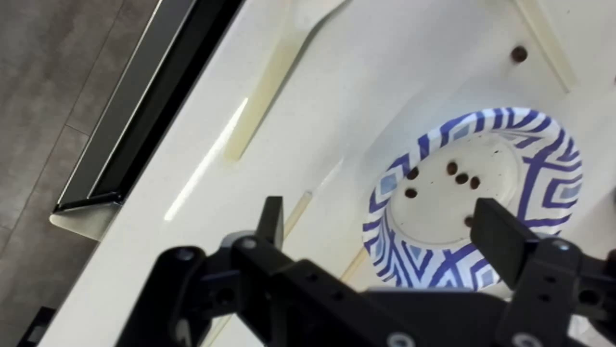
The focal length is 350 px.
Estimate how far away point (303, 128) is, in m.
0.22
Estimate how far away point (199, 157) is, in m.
0.22
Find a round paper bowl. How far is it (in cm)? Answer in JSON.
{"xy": [499, 154], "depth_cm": 25.1}
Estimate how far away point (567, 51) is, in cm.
22.2
